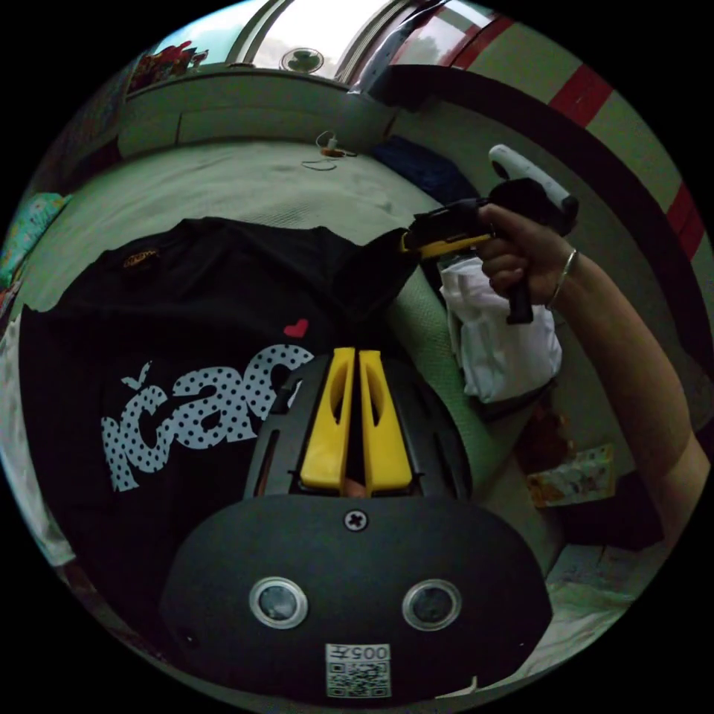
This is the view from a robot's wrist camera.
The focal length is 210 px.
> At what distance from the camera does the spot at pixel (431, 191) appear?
Approximately 1.04 m.
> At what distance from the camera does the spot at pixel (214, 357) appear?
Approximately 0.23 m.
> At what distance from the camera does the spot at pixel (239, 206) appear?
Approximately 0.37 m.
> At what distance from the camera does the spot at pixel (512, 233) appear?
Approximately 0.16 m.
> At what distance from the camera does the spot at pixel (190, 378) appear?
Approximately 0.21 m.
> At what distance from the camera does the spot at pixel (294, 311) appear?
Approximately 0.30 m.
